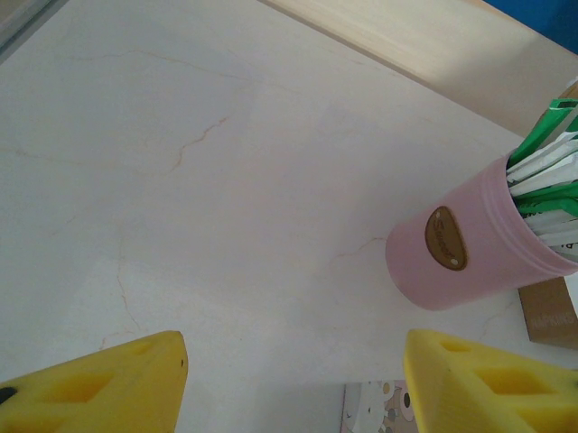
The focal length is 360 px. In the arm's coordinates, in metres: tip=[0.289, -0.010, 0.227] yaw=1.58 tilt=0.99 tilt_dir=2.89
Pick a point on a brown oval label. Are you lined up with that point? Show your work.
Brown oval label: pixel (444, 241)
Where the gripper would land if lowered straight down: (194, 386)
Gap right in the picture: about 0.186 m
Gap up in the picture: about 0.111 m
Picture right, in the arm's axes = (cos(yaw), sin(yaw)) = (cos(1.58), sin(1.58)) = (-0.009, 1.000)
Picture up, in the arm's axes = (-sin(yaw), cos(yaw)) = (-1.000, -0.009)
Move = gap right * picture right + gap up * picture up = 0.186 * (-0.009, 1.000) + 0.111 * (-1.000, -0.009) = (-0.113, 0.185) m
Target = tip + move = (0.289, -0.010) + (-0.113, 0.185) = (0.176, 0.175) m
Length of the move = sqrt((-0.113)^2 + 0.185^2) = 0.217 m
Lined up (within 0.02 m)? 0.217 >= 0.02, so no
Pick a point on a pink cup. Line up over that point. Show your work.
Pink cup: pixel (468, 248)
Where the gripper would land if lowered straight down: (194, 386)
Gap right in the picture: about 0.192 m
Gap up in the picture: about 0.098 m
Picture right, in the arm's axes = (cos(yaw), sin(yaw)) = (cos(1.58), sin(1.58)) = (-0.009, 1.000)
Picture up, in the arm's axes = (-sin(yaw), cos(yaw)) = (-1.000, -0.009)
Move = gap right * picture right + gap up * picture up = 0.192 * (-0.009, 1.000) + 0.098 * (-1.000, -0.009) = (-0.100, 0.191) m
Target = tip + move = (0.289, -0.010) + (-0.100, 0.191) = (0.189, 0.181) m
Length of the move = sqrt((-0.100)^2 + 0.191^2) = 0.216 m
Lined up before moving (within 0.02 m)? 0.216 >= 0.02, so no
